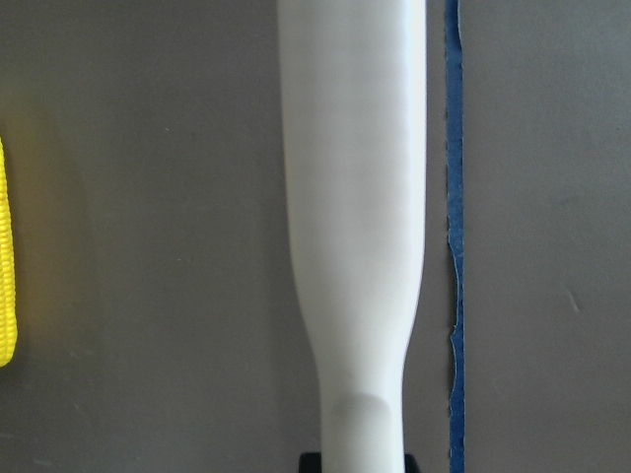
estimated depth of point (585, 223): 0.292 m
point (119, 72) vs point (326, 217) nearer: Point (326, 217)
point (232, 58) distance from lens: 0.281 m
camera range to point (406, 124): 0.102 m
